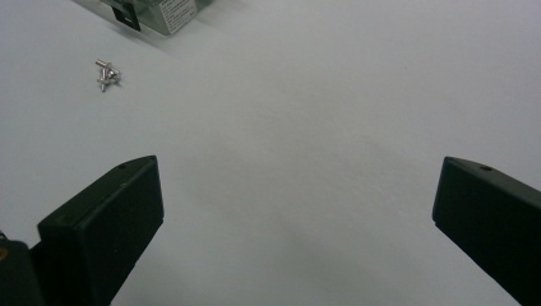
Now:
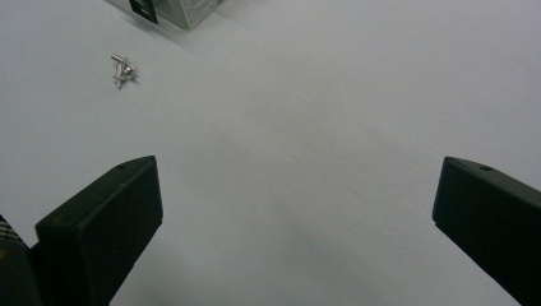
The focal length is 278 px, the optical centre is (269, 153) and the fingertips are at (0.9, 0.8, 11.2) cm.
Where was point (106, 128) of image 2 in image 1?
[91, 129]
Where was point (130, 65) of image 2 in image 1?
[113, 70]
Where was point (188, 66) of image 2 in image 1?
[169, 70]
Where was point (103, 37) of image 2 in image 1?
[88, 44]
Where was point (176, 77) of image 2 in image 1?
[158, 80]
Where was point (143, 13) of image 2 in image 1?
[126, 21]
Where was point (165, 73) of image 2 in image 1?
[147, 76]
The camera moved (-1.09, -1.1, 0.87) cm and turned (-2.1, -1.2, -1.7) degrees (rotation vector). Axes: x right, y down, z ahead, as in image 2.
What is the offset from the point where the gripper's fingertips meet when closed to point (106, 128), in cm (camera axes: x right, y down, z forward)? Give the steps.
Same point in image 1: (91, 129)
Lens distortion: small
With the camera's turn undone = (91, 129) rotated by (2.1, 1.2, 1.7) degrees = (99, 114)
Shift in y = 114 - 128 = -14 px
Pixels from centre = 114 - 153 = -39 px
Depth = (focal length × move down - pixels from centre × move ahead) / shift = (278 × (-1.1) - (-39) × 0.87) / (-14) = (-305.8 - (-33.93)) / (-14) = -271.87 / (-14) = 19.4 cm
Right of the camera = (x - centre x) × depth / focal length = (106 - 269) × 19.4 / 278 = -11.4 cm
Down from the camera = (y - centre y) × depth / focal length = (128 - 153) × 19.4 / 278 = -1.7 cm
From the fingertips = (right, down, depth) - fingertips = (-11.4, -1.7, 19.4) - (0.9, 0.8, 11.2) = (-12.3, -2.5, 8.2) cm
Between the fingers? no
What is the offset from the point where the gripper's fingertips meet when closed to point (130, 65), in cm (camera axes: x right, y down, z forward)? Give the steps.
Same point in image 1: (113, 70)
Lens distortion: small
With the camera's turn undone = (113, 70) rotated by (2.1, 1.2, 1.7) degrees = (121, 55)
Shift in y = 55 - 65 = -10 px
Pixels from centre = 55 - 153 = -98 px
Depth = (focal length × move down - pixels from centre × move ahead) / shift = (278 × (-1.1) - (-98) × 0.87) / (-10) = (-305.8 - (-85.26)) / (-10) = -220.54 / (-10) = 22.1 cm
Right of the camera ≈ -11.2 cm
Down from the camera ≈ -7.0 cm
From the fingertips = (right, down, depth) - fingertips = (-11.2, -7.0, 22.1) - (0.9, 0.8, 11.2) = (-12.1, -7.8, 10.9) cm
Between the fingers? no
